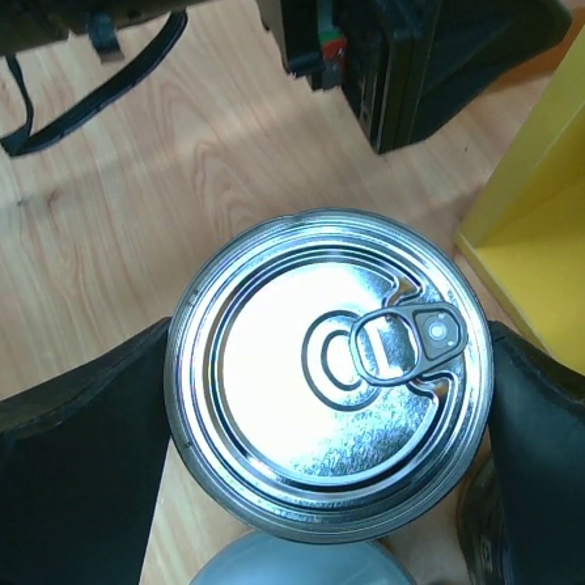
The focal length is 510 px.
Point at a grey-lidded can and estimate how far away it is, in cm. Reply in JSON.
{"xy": [329, 381], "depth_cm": 11.8}
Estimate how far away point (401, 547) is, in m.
0.217
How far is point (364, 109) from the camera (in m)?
0.157
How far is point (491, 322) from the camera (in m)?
0.142
